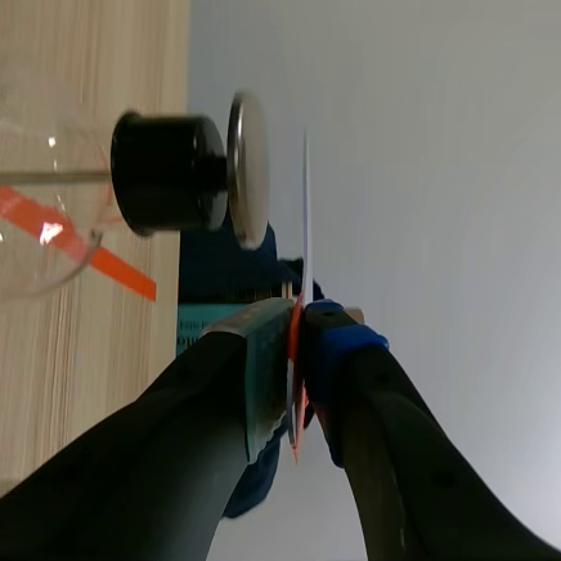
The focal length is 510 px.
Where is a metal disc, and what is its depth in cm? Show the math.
Location: (248, 170)
Endpoints: (248, 91), (248, 248)
Apparent span = 248 − 91 = 157 px
True span ≈ 5.0 cm
Depth = focal length × true span ÷ apparent span = 510 × 5.0 ÷ 157 = 16.2 cm
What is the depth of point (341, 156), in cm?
97.4
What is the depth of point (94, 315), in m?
0.372
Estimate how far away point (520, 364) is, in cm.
125.6
